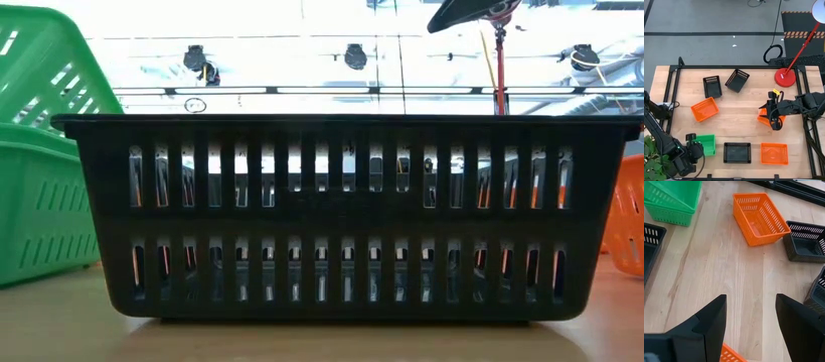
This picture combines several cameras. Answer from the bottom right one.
Question: How far does the hand have to reach forward to get level with the corner shows near <732, 354>? Report lengths in cm. A rough figure will do.
Answer: 10 centimeters

Question: need to line the fingers up with the corner shows near <732, 354>, which way, left or right?
Answer: left

